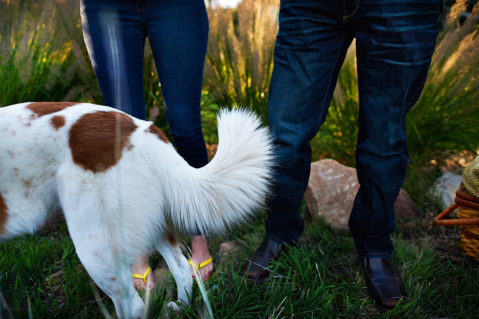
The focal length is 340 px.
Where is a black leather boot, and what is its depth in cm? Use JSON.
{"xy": [382, 282], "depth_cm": 118.3}
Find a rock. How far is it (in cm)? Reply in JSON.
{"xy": [343, 194], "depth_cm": 163.8}
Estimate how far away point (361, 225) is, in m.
1.235
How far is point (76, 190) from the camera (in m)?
0.862
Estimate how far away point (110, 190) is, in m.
0.861
